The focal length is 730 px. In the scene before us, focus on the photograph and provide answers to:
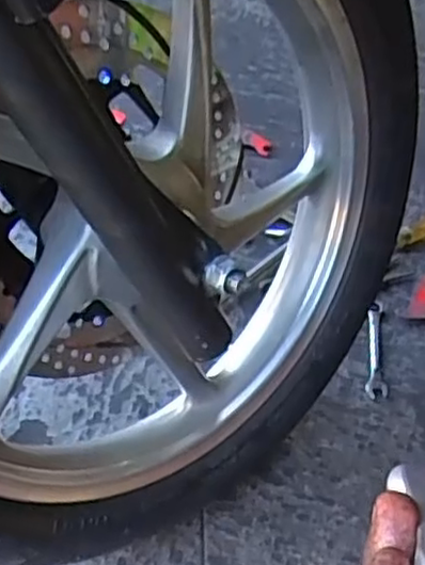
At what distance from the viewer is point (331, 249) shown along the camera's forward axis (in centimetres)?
57.3

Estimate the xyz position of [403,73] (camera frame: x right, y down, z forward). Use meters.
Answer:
(0.134, -0.145, 0.532)

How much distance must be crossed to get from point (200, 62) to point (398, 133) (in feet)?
0.591

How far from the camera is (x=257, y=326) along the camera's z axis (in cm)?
61.1

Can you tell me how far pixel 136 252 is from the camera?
376 mm

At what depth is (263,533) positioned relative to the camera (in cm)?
58.7

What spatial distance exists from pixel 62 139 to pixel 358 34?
0.259 meters

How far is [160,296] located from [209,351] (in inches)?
2.15

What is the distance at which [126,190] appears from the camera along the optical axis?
363 mm

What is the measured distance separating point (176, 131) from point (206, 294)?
4.17 inches

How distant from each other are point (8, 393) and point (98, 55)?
218mm

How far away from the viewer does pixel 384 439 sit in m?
0.661

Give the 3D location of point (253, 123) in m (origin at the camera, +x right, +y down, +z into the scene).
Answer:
(0.054, -0.205, 0.987)

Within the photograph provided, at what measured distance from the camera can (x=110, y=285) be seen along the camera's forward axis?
0.455 meters

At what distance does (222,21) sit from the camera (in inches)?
45.59

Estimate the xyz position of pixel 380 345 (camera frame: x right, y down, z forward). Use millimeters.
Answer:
(171, 66, 732)

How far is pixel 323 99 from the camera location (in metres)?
0.533

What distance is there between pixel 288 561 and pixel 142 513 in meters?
0.136
